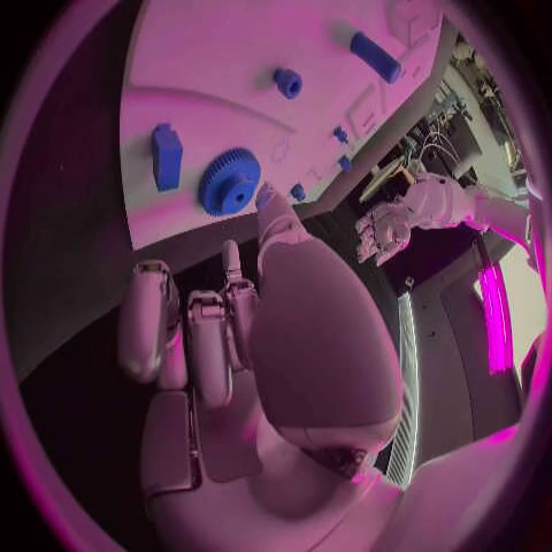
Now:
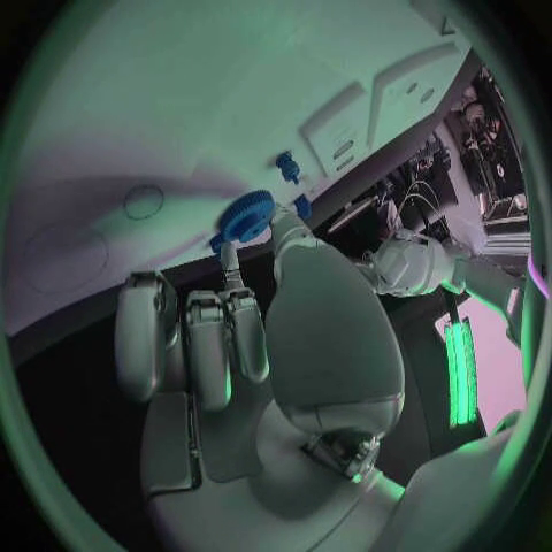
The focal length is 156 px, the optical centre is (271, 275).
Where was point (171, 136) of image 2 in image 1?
[301, 117]
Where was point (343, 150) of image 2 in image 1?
[368, 120]
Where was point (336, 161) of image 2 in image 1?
[365, 128]
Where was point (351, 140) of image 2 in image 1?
[372, 113]
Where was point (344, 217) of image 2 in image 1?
[374, 183]
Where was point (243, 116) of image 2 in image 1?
[325, 110]
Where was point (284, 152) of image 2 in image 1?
[337, 127]
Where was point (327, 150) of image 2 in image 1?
[359, 122]
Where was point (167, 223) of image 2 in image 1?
[280, 167]
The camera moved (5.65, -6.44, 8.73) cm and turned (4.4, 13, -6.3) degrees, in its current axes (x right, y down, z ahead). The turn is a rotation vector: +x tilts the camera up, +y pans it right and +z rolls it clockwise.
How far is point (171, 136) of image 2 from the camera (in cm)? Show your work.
Same point in image 1: (301, 117)
Lens distortion: too large to triangulate
Estimated depth ≈ 4.8 cm
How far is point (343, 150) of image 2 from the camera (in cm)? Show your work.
Same point in image 1: (368, 120)
Lens distortion: too large to triangulate
Estimated depth ≈ 13.0 cm
